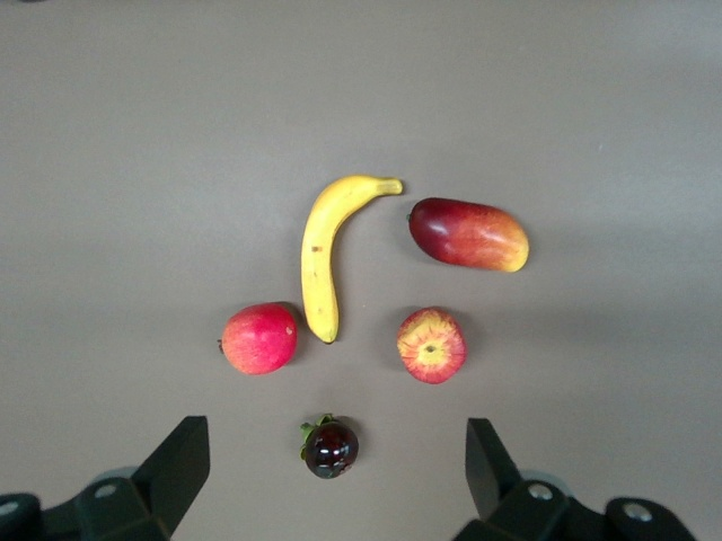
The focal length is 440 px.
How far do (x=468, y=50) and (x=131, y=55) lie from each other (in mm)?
377

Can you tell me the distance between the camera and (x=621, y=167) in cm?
43.9

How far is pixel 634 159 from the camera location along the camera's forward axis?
17.16 inches

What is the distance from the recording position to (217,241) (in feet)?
1.665

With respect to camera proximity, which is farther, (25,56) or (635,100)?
(25,56)

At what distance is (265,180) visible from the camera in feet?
1.611

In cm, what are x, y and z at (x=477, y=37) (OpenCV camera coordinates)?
(11.5, -24.2, 44.2)

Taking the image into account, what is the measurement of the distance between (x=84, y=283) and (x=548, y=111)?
0.571 metres

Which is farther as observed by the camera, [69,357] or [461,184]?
[69,357]

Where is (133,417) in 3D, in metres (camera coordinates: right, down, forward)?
(-0.294, 0.181, 0.552)

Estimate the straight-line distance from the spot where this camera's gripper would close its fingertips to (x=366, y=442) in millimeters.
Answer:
375

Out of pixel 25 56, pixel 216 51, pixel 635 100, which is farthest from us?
pixel 25 56

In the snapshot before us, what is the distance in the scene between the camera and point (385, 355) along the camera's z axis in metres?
0.498

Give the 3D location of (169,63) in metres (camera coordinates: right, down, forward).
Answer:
(-0.220, -0.239, 0.490)

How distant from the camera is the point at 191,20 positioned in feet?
1.578

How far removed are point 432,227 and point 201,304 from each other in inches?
11.41

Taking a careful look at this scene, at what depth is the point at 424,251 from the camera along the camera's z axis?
17.63 inches

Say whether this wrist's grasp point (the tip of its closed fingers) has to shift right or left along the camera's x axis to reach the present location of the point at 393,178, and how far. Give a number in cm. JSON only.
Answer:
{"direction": "right", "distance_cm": 4.0}

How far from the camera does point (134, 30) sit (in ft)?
1.611

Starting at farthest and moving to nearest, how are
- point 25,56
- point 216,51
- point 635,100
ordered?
point 25,56
point 216,51
point 635,100

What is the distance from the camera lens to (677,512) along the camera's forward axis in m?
0.473

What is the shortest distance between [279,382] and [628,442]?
0.396m

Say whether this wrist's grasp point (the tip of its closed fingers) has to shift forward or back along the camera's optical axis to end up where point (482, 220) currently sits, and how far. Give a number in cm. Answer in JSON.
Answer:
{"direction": "forward", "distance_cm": 24.9}

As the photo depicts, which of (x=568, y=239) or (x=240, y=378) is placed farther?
(x=240, y=378)

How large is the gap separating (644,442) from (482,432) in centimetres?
44.6

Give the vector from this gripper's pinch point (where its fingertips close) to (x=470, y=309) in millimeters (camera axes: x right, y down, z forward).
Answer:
(127, -25, 314)

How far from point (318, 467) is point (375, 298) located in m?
0.193
